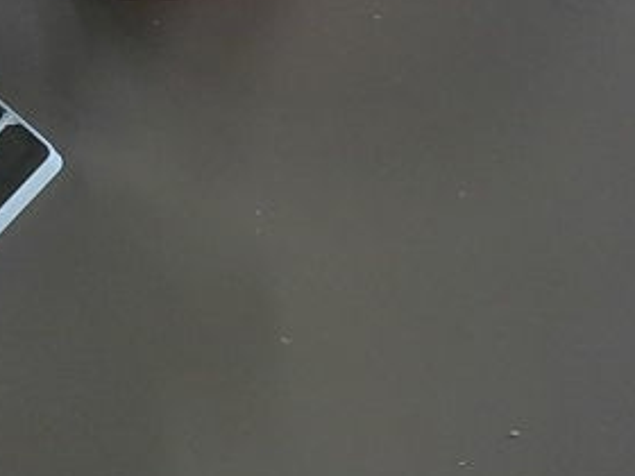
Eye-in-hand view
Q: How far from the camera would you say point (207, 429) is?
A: From the viewpoint of this photo, point (207, 429) is 39.8 cm away.
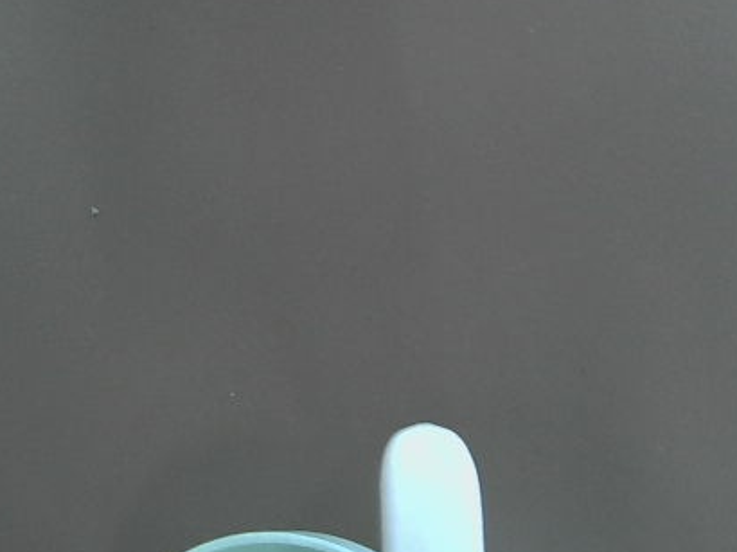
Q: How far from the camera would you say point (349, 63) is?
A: From the viewpoint of this photo, point (349, 63) is 31.6 cm away.
